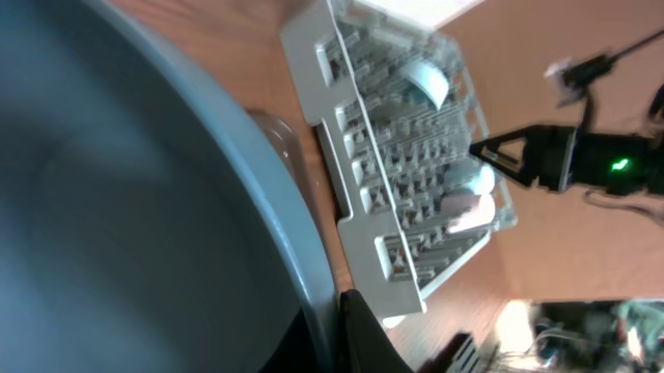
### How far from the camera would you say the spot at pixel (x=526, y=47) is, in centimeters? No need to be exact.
83

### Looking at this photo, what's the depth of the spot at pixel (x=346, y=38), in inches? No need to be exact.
20

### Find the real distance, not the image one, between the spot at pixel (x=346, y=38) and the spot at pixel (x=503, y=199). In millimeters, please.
556

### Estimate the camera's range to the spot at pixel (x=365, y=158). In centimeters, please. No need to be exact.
46

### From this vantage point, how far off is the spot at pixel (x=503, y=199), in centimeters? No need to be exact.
81

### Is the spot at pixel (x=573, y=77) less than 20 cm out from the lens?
no

